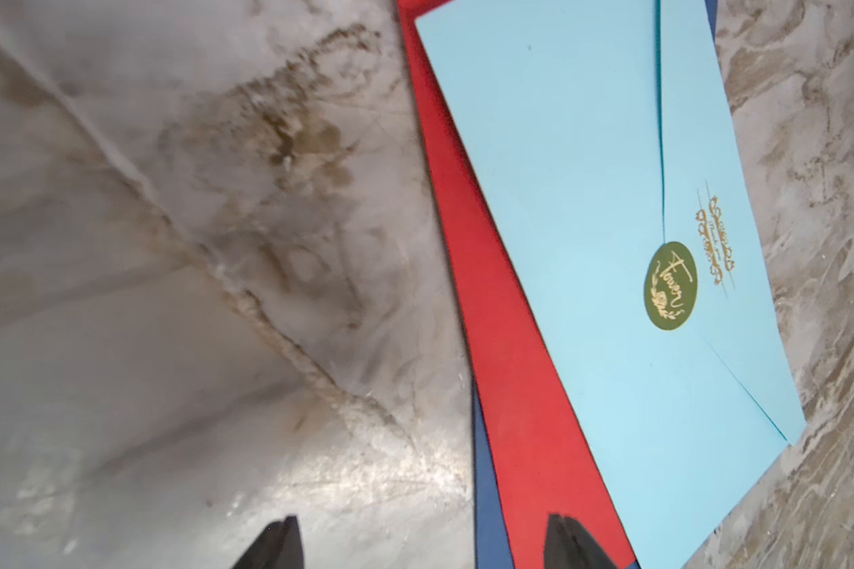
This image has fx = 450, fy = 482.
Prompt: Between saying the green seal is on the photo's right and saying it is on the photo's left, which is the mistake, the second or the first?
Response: The second

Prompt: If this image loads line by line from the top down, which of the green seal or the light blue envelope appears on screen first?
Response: The light blue envelope

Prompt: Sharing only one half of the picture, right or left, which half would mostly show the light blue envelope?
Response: Right

